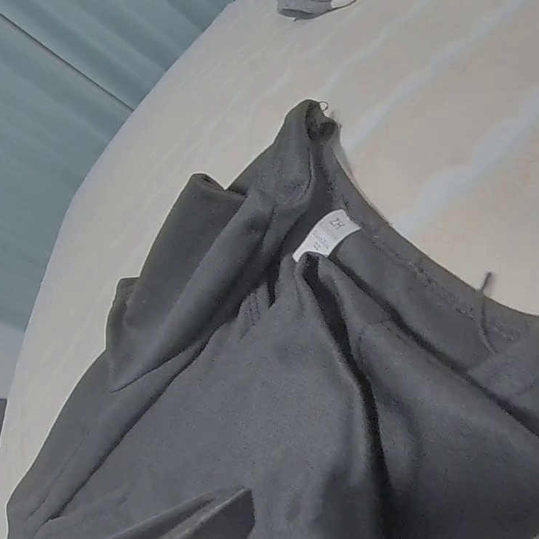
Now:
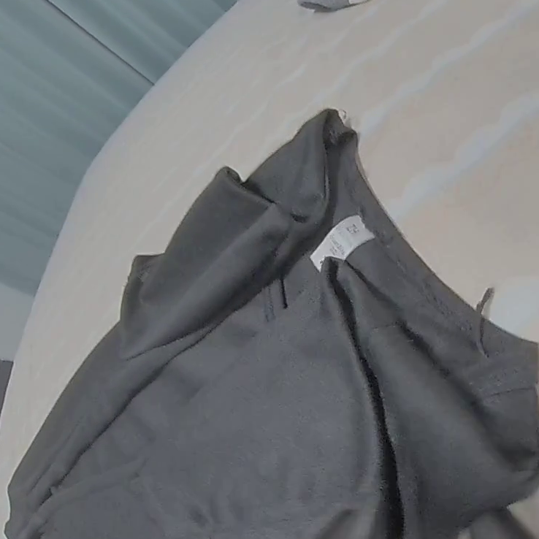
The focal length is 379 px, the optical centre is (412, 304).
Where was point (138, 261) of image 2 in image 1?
[122, 284]
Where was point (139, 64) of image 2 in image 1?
[118, 92]
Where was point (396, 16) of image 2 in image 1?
[385, 14]
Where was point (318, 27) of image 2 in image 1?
[300, 33]
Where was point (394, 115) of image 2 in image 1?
[395, 115]
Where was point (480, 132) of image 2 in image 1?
[499, 126]
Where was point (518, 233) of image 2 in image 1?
out of view
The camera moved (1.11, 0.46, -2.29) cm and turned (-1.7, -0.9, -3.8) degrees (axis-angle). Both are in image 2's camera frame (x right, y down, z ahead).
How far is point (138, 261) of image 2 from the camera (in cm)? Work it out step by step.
In image 1: (122, 284)
Lens distortion: too large to triangulate
Depth by eye ≈ 25.7 cm
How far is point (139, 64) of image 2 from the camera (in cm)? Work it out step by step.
In image 1: (118, 92)
Lens distortion: too large to triangulate
Depth by eye ≈ 113.0 cm
